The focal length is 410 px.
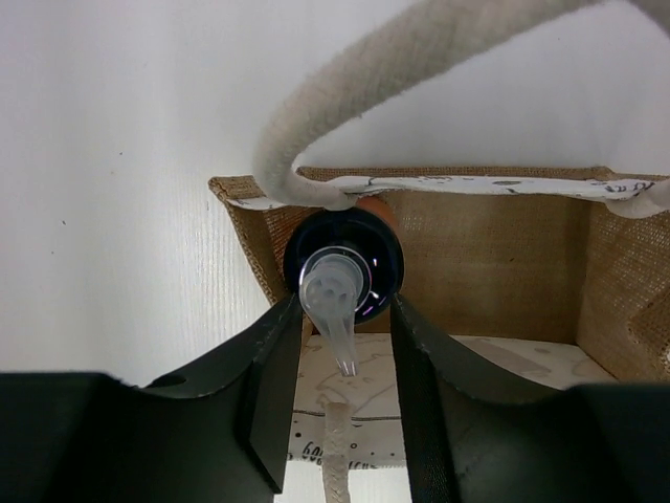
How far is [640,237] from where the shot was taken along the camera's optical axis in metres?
0.205

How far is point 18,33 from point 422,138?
33.2 cm

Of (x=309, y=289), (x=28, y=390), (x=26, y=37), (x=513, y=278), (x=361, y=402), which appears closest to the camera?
(x=28, y=390)

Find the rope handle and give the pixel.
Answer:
(419,63)

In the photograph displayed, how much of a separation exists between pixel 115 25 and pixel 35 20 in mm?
69

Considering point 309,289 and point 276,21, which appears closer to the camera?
point 309,289

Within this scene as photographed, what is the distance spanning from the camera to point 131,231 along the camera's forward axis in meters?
0.343

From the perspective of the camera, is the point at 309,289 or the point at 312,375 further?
the point at 312,375

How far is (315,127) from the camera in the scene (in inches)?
2.84

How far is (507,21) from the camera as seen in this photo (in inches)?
2.02

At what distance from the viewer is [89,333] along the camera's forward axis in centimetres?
36.8

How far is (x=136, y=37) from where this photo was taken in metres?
0.312

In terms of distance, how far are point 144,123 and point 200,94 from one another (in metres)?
0.052

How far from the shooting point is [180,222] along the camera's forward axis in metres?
0.335

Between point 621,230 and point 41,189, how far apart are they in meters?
0.432

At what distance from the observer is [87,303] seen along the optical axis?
1.187 ft

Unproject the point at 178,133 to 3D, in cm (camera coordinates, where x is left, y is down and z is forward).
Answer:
(12.8, -9.4, 32.1)

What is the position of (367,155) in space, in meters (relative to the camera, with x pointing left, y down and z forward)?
(-0.021, -0.072, 0.304)
